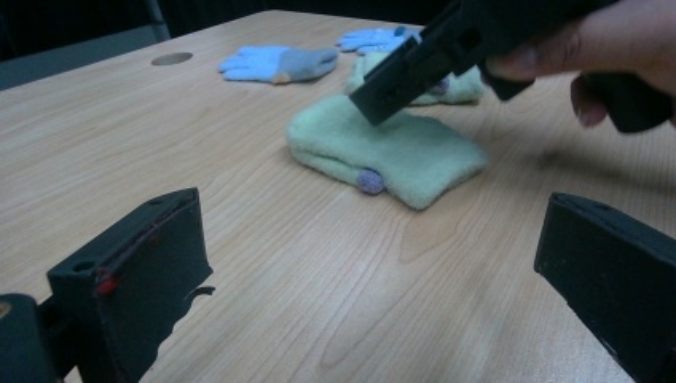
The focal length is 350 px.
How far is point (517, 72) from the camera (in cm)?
15.5
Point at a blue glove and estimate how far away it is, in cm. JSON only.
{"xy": [364, 40], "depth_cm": 40.3}
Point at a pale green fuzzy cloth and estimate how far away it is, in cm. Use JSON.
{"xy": [423, 157], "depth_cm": 19.4}
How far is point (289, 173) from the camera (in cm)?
22.2
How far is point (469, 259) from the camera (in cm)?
16.1
